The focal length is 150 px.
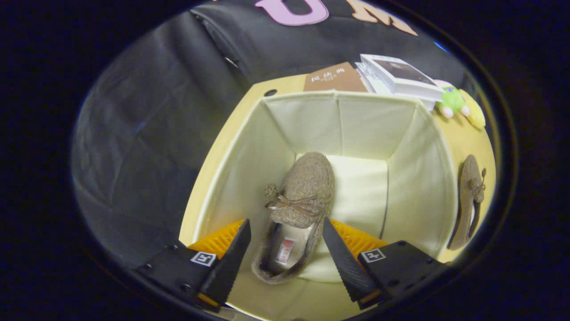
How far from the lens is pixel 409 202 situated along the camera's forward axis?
12.4 cm

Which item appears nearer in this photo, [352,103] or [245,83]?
[352,103]

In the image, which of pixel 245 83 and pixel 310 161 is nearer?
pixel 310 161

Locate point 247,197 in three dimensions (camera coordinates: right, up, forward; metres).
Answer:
(-0.049, -0.043, 0.167)

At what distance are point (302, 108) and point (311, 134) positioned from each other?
0.06 m

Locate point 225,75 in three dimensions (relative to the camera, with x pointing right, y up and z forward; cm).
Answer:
(-32.7, 54.2, 56.9)

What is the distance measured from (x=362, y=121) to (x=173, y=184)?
73.6 centimetres

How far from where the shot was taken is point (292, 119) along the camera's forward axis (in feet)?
0.66

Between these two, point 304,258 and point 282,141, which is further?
point 282,141

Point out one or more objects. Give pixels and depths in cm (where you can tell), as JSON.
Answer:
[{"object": "box", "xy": [414, 178]}, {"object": "plush toy", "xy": [458, 104]}, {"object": "yellow table", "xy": [467, 138]}, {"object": "brown book", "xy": [334, 78], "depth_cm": 32.9}]

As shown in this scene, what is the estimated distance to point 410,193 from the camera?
4.93 inches

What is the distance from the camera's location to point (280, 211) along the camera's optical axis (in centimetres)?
18.5

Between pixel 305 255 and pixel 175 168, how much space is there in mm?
665

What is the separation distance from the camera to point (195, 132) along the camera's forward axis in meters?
0.58

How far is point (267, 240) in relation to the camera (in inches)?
7.33

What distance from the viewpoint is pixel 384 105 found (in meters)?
0.12

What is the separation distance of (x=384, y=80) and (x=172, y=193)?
35.46 inches

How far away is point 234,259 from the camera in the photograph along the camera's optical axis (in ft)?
0.26
